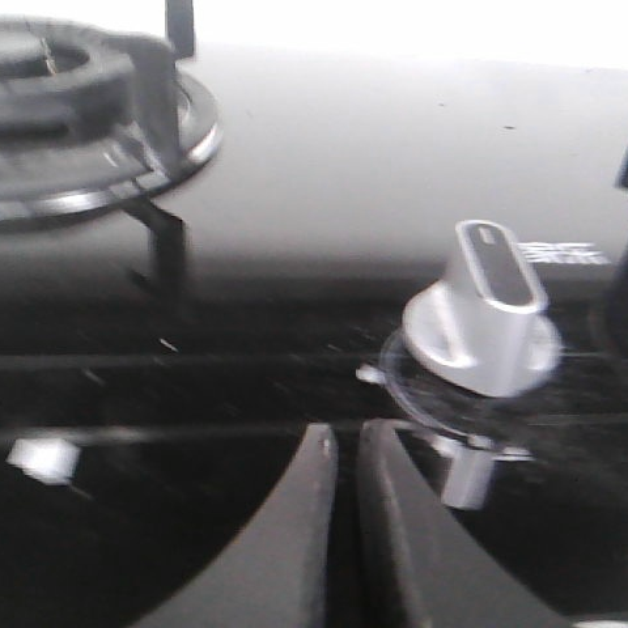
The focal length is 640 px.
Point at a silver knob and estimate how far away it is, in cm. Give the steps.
Position in the image: (478, 332)
Endpoints: (452, 381), (526, 262)
Apparent size = sqrt((526 - 452)^2 + (381 - 262)^2) = 140 px
Actual size ≈ 3.8 cm
Depth = focal length * actual size / apparent size = 640 * 3.8 / 140 = 17.4 cm
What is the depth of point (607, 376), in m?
0.20
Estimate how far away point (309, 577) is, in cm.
6.9
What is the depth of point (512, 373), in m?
0.17
